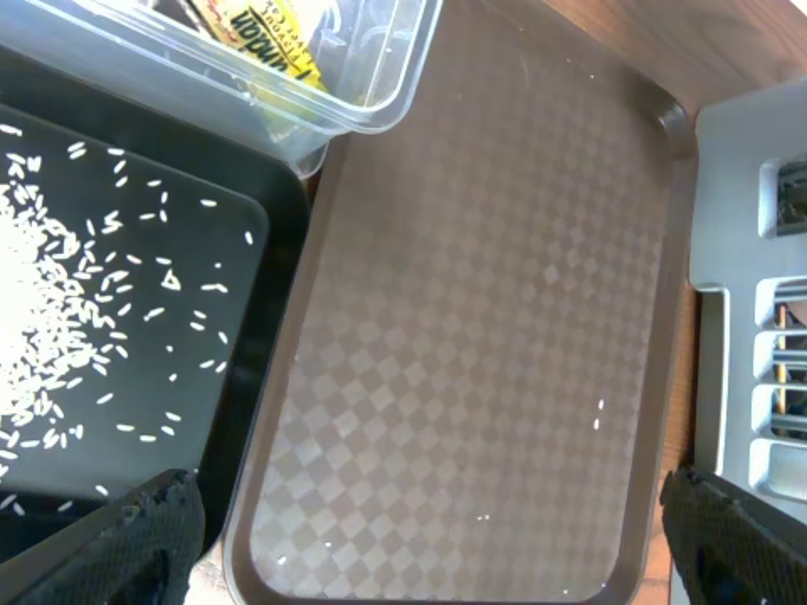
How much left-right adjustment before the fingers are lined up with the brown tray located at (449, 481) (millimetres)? 12 to the right
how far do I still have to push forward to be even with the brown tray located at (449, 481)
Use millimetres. 181
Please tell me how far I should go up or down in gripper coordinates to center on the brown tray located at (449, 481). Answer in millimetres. 172 down
